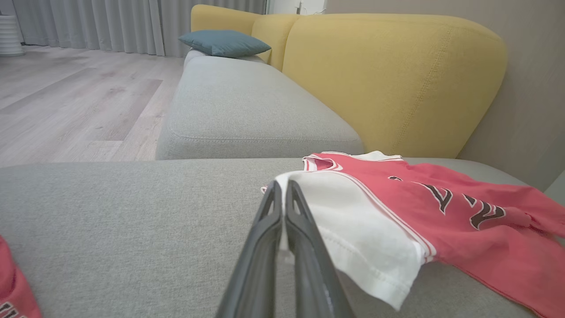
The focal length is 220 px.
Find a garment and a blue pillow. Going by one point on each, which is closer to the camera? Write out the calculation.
Garment: at (475, 236), depth ~ 19.4 cm
Blue pillow: at (226, 43), depth ~ 138.4 cm
Compare the depths: 19.4 < 138.4
Answer: garment
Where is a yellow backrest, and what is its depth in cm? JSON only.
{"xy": [403, 71], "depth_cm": 55.8}
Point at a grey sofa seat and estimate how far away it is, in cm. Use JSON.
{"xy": [124, 231], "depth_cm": 20.4}
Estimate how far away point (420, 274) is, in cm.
20.8
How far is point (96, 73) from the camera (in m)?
1.836
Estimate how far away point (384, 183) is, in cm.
20.9
